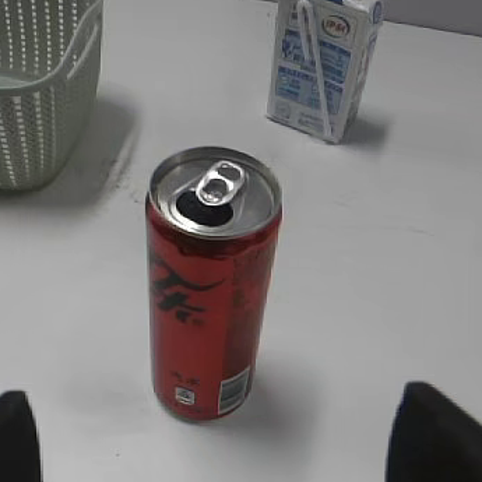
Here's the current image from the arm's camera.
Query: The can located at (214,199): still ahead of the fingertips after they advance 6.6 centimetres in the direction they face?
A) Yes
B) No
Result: A
